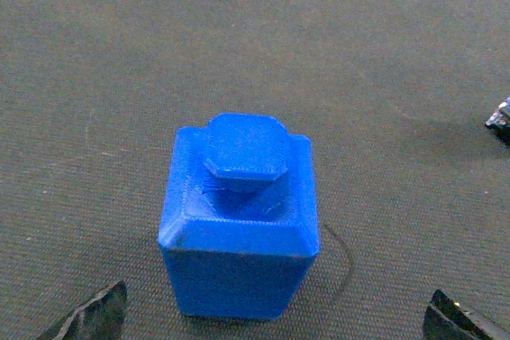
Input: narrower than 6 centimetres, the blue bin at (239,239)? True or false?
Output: True.
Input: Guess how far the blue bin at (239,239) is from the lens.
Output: 10.2 centimetres.
